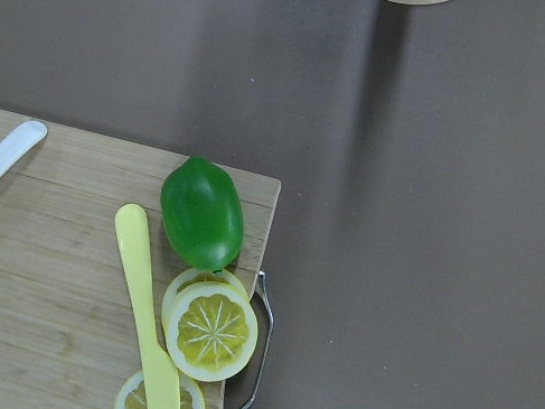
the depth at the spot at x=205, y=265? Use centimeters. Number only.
31.2
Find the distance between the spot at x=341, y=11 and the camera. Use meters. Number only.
0.383
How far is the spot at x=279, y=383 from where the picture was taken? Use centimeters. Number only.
35.2
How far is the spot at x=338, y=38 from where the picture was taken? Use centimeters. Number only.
38.0
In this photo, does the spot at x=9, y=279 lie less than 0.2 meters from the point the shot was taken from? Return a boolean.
False
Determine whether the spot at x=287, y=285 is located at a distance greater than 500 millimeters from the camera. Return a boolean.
False
